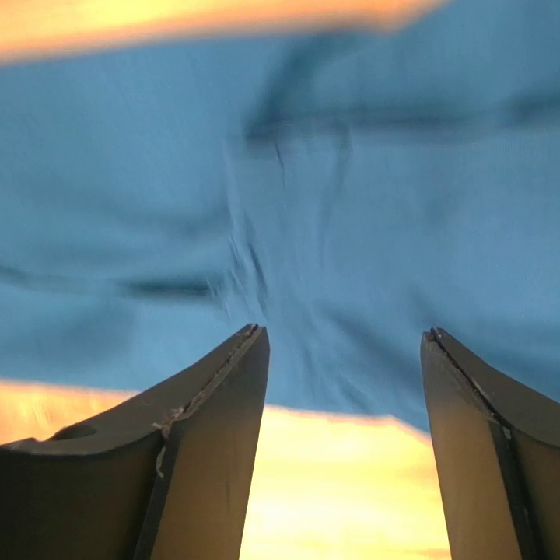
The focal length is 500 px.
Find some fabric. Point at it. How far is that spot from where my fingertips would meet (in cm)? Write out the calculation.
Where the fingertips would meet: at (341, 336), depth: about 14.9 cm
Fabric: at (351, 187), depth: about 26.9 cm
Ahead = object depth - fingertip depth = 26.9 - 14.9 = 12.0 cm
Right of the fingertips: about 0.5 cm
Down from the fingertips: about -6.6 cm
Total distance = sqrt(ahead^2 + right^2 + down^2) = sqrt(12.0^2 + 0.5^2 + (-6.6)^2) = 13.7 cm
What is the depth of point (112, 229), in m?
0.308
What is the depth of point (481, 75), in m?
0.239
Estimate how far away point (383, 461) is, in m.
0.319
